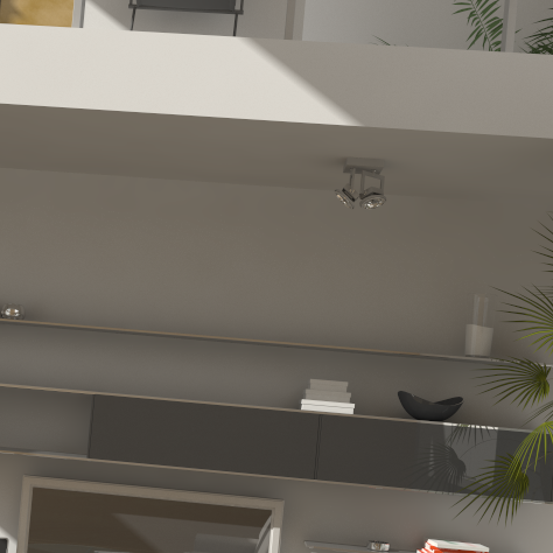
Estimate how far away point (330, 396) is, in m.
4.68
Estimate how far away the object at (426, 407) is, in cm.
465.5
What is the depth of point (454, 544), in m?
4.64
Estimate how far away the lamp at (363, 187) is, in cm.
427.6
